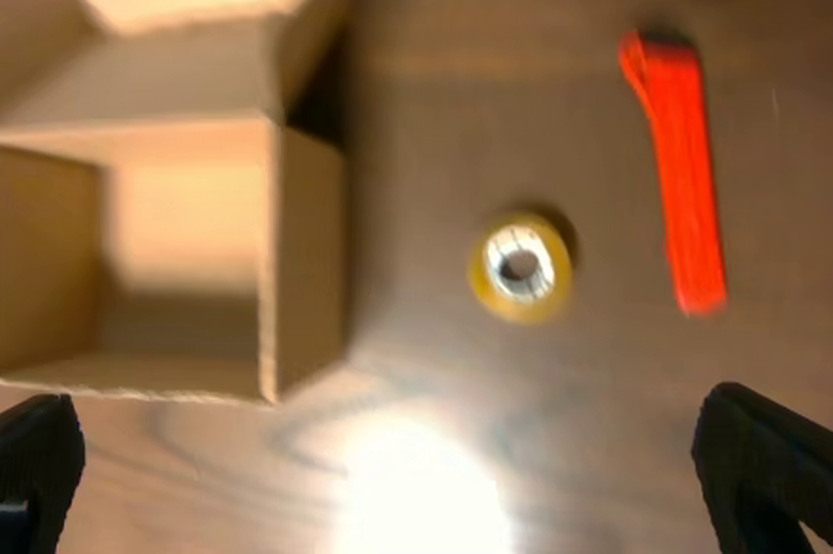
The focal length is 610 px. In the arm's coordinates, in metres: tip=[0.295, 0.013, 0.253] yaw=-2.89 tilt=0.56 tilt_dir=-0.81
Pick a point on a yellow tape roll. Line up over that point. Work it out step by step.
Yellow tape roll: pixel (519, 266)
Going straight down, the gripper lands at: (505, 301)
Gap right in the picture ≈ 0.007 m
Gap up in the picture ≈ 0.019 m
Picture right, in the arm's axes = (cos(yaw), sin(yaw)) = (cos(-2.89), sin(-2.89)) = (-0.969, -0.249)
Picture up, in the arm's axes = (-sin(yaw), cos(yaw)) = (0.249, -0.969)
Move = gap right * picture right + gap up * picture up = 0.007 * (-0.969, -0.249) + 0.019 * (0.249, -0.969) = (-0.002, -0.020) m
Target = tip + move = (0.295, 0.013) + (-0.002, -0.020) = (0.293, -0.007) m
Length of the move = sqrt((-0.002)^2 + (-0.020)^2) = 0.02010 m
Lined up to begin with (within 0.02 m)? 0.02010 >= 0.02, so no
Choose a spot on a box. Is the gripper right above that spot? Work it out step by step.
Box: pixel (155, 266)
Going straight down, the gripper lands at: (505, 301)
Gap right in the picture ≈ -0.238 m
Gap up in the picture ≈ 0.015 m
Picture right, in the arm's axes = (cos(yaw), sin(yaw)) = (cos(-2.89), sin(-2.89)) = (-0.969, -0.249)
Picture up, in the arm's axes = (-sin(yaw), cos(yaw)) = (0.249, -0.969)
Move = gap right * picture right + gap up * picture up = -0.238 * (-0.969, -0.249) + 0.015 * (0.249, -0.969) = (0.234, 0.045) m
Target = tip + move = (0.295, 0.013) + (0.234, 0.045) = (0.529, 0.058) m
Length of the move = sqrt(0.234^2 + 0.045^2) = 0.238 m
Lined up (within 0.02 m)? 0.238 >= 0.02, so no
